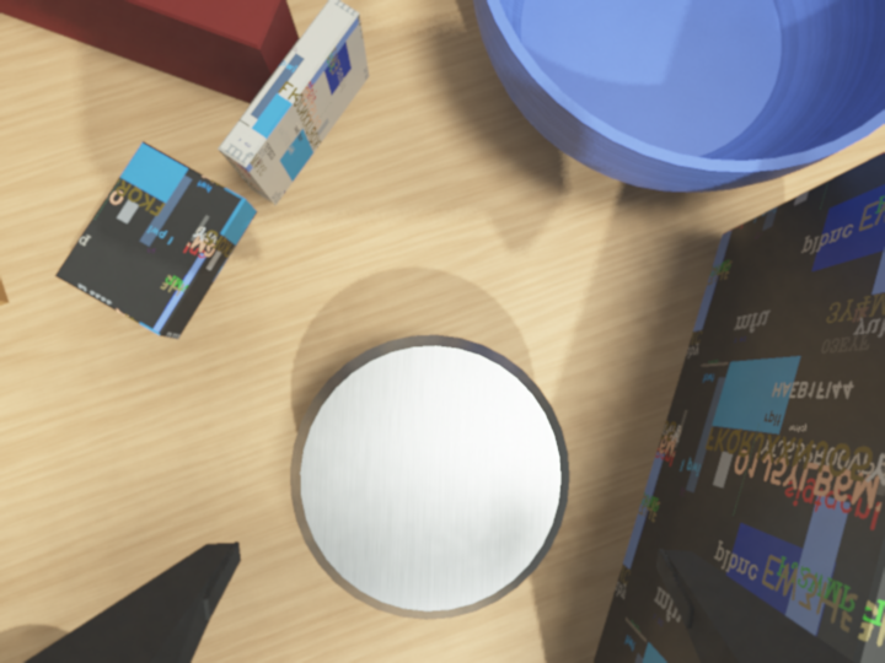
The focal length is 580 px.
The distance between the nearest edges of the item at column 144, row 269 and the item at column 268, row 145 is 6 mm.
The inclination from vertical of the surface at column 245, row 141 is 90°.
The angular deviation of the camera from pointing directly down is 6°.
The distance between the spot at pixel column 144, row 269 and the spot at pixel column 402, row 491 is 113 mm.
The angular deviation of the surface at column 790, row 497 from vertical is 0°.
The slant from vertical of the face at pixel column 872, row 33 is 17°.
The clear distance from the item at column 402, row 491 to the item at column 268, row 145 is 66 mm.
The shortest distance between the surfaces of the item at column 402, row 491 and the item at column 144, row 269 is 57 mm.
